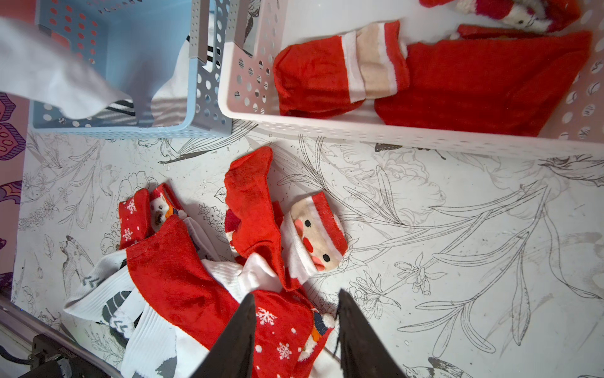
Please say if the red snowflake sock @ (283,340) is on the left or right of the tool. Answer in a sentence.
The lateral correction needed for the red snowflake sock @ (283,340) is to the left.

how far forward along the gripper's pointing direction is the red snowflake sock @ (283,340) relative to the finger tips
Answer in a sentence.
In the gripper's forward direction, the gap from the tips to the red snowflake sock @ (283,340) measures 7.3cm.

